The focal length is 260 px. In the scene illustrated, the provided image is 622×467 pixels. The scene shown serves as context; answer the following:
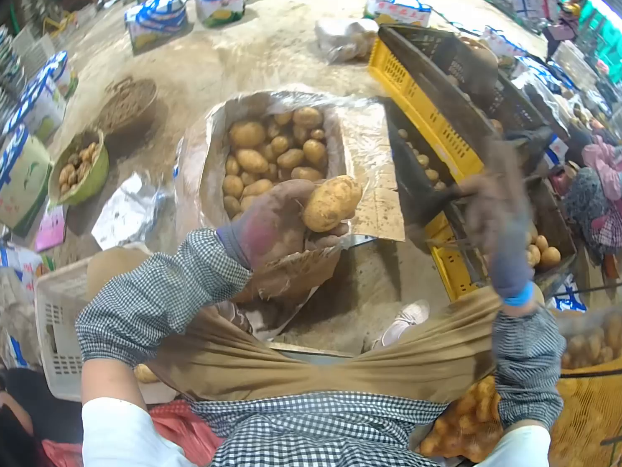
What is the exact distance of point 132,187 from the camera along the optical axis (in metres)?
0.792

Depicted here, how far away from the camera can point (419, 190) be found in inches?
26.77

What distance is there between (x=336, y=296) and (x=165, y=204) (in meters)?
0.683

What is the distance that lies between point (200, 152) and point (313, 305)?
0.550 meters

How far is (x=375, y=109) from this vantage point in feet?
2.305

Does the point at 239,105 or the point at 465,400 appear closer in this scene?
the point at 465,400

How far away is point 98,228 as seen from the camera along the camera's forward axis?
0.767 meters

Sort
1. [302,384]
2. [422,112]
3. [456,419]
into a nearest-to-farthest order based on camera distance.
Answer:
[302,384] → [456,419] → [422,112]

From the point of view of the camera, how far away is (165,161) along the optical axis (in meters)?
0.936

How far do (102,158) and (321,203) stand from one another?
111.3 centimetres

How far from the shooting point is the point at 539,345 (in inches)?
7.68

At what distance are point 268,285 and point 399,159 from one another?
532mm

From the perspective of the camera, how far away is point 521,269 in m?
0.213

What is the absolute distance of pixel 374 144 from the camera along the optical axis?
2.219 ft

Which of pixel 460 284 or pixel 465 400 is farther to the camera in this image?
pixel 460 284

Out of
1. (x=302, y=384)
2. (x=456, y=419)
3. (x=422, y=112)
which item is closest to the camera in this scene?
(x=302, y=384)

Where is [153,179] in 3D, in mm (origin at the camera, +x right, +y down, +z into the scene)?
(-628, -206, 865)

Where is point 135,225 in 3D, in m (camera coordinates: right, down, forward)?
(-0.658, -0.027, 0.802)

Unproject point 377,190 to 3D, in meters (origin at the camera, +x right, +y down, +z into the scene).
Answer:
(0.167, -0.109, 0.629)

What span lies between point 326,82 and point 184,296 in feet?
3.844

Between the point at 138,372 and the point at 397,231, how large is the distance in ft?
2.780

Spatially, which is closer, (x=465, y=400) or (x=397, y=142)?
(x=465, y=400)

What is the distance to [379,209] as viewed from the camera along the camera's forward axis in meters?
0.600
